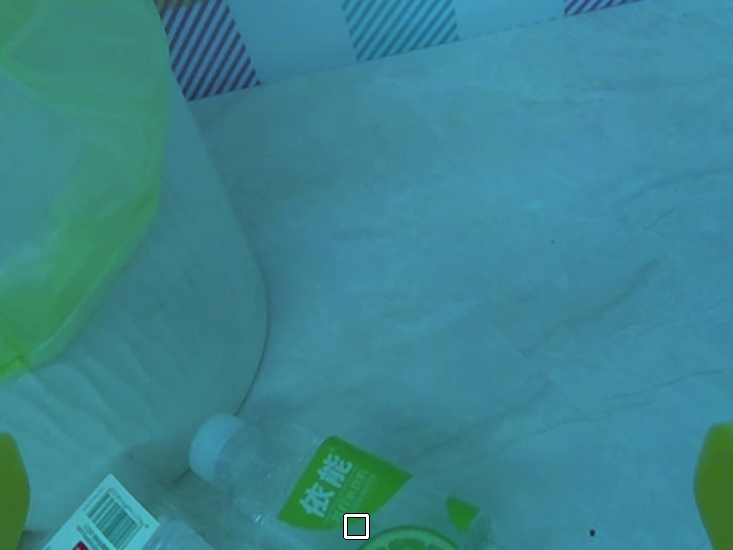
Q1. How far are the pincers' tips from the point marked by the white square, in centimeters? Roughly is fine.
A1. 19

